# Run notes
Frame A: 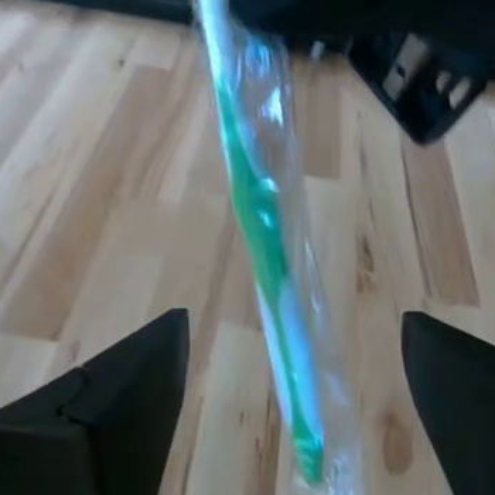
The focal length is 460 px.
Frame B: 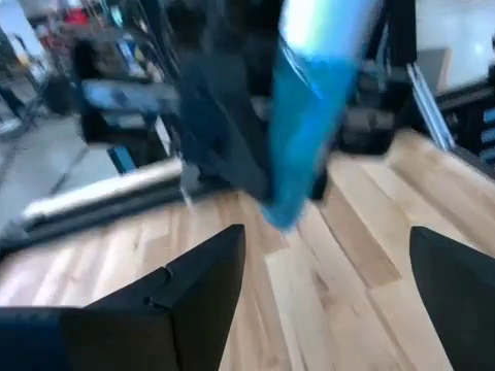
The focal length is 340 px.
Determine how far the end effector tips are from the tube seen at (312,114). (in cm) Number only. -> 4.3
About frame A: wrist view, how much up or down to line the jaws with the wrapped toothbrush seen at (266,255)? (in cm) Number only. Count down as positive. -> -1.9
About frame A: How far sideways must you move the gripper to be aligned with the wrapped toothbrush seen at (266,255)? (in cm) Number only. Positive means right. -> -0.7
